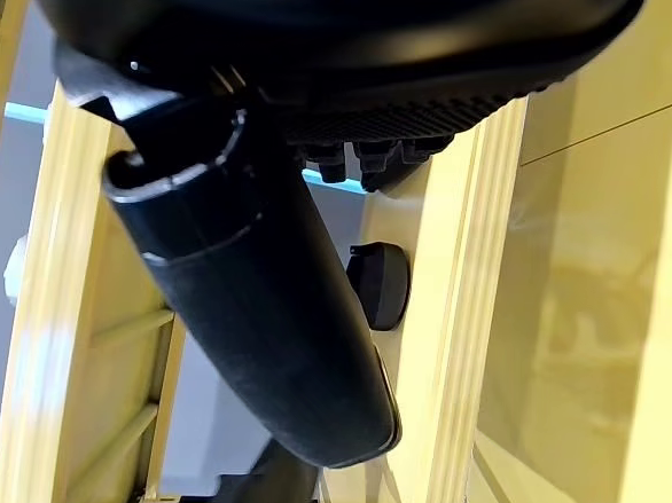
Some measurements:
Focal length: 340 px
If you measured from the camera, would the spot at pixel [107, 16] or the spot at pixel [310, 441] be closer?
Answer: The spot at pixel [107, 16]
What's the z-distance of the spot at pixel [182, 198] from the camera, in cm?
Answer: 5.7 centimetres
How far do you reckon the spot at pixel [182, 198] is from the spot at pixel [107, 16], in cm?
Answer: 2.5 centimetres
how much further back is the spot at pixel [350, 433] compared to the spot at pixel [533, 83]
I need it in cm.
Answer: 3.4 centimetres
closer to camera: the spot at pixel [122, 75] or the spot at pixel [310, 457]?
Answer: The spot at pixel [122, 75]
